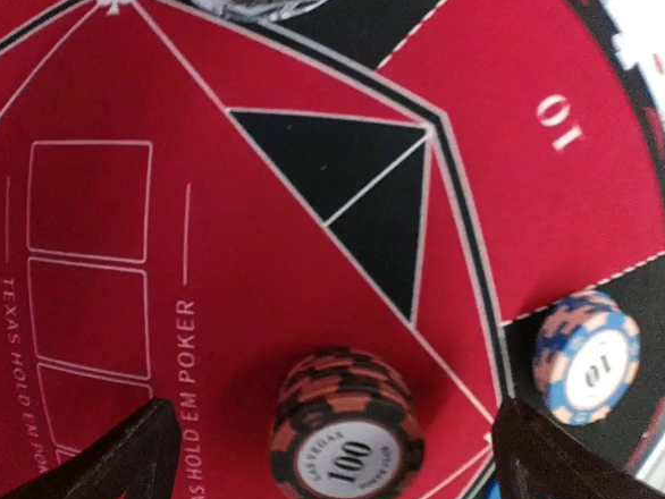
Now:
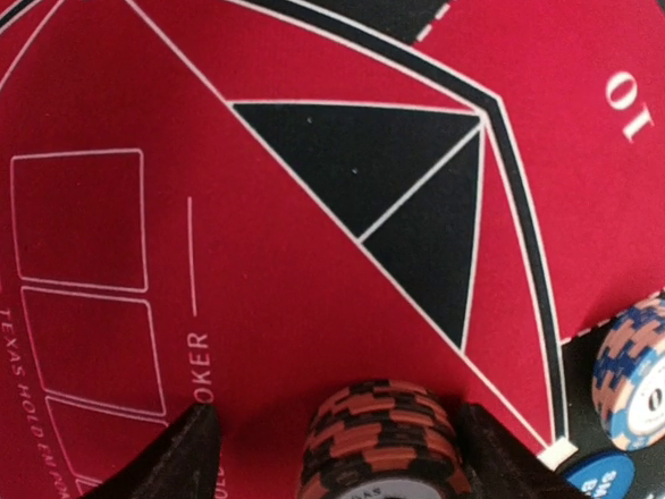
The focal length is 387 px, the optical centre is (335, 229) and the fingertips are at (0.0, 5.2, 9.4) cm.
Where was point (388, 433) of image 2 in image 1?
[347, 382]
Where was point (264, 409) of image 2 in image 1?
[240, 371]
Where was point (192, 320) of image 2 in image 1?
[182, 288]
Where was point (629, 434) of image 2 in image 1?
[570, 408]
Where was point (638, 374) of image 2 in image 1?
[571, 348]
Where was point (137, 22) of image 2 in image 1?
[155, 38]
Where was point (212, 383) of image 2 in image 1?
[195, 347]
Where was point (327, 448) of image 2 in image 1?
[295, 397]
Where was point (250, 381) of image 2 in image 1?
[228, 345]
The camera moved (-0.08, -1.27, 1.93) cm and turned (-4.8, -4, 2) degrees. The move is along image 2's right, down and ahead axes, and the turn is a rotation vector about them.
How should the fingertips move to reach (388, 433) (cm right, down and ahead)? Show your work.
Match in image 1: (347, 382)
Lens distortion: too large to triangulate
Estimated depth ≈ 7.5 cm
Right of the camera ≈ 1.1 cm
Down from the camera ≈ 4.4 cm
Offset = (right, down, depth) − fingertips = (1.1, 4.4, 7.5) − (0.0, 5.2, 9.4) = (1.1, -0.8, -1.9) cm
Would the fingertips close on that exact spot? maybe
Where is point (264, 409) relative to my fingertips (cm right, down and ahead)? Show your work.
Match in image 1: (240, 371)
Lens distortion: significant, but it mostly cancels in the depth
Corrected for the turn = (240, 371) rotated by (4.8, 4, -2) degrees = (275, 336)
Disparity in y = 336 − 409 = -73 px
Pixels from centre = 336 − 229 = 107 px
Depth = (focal length × move down − pixels from centre × move ahead) / disparity = (387 × (-1.27) − 107 × 1.93) / (-73) = (-491.49 − 206.51) / (-73) = -698 / (-73) = 9.6 cm
Right of the camera ≈ -1.9 cm
Down from the camera ≈ 4.9 cm
Offset = (right, down, depth) − fingertips = (-1.9, 4.9, 9.6) − (0.0, 5.2, 9.4) = (-1.9, -0.3, 0.2) cm
Would the fingertips close on that exact spot? yes
